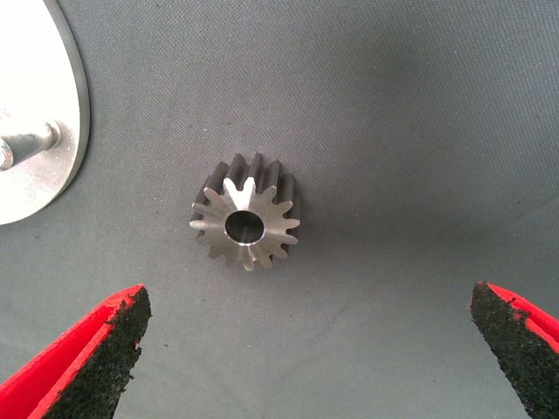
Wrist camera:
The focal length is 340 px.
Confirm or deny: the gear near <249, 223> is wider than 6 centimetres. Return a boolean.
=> false
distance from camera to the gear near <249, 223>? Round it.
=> roughly 14 centimetres
